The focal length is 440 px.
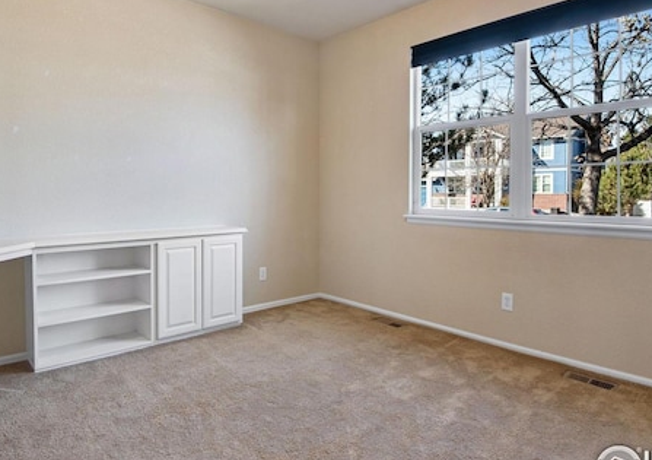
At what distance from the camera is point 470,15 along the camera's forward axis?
3.25 meters

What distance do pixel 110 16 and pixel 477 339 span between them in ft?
11.6

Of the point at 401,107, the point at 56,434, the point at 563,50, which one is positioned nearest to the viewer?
the point at 56,434

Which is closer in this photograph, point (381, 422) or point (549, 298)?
point (381, 422)

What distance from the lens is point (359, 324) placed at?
369 centimetres

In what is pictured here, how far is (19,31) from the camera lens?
106 inches

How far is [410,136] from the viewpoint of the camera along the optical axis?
3.74 metres

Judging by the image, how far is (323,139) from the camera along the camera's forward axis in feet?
14.7

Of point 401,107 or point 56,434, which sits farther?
point 401,107

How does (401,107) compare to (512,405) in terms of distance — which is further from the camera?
(401,107)

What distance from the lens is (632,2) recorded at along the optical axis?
255 cm

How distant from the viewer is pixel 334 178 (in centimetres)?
439

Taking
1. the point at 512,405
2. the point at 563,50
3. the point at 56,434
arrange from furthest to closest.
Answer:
the point at 563,50 → the point at 512,405 → the point at 56,434

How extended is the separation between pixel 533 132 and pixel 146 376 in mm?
2960

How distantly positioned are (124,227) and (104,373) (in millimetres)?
1068

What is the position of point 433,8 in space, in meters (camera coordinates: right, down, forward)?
(0.85, -1.75, 3.46)

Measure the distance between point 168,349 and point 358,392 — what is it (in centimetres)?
139

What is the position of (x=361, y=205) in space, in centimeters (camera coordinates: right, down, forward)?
(32, -24, 416)

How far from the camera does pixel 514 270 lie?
3.15 m

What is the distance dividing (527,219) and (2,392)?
334cm

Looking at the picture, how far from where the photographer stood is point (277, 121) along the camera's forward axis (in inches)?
164

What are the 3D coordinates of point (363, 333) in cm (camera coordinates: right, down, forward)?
(28, 79, 347)

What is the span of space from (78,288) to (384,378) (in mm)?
2131
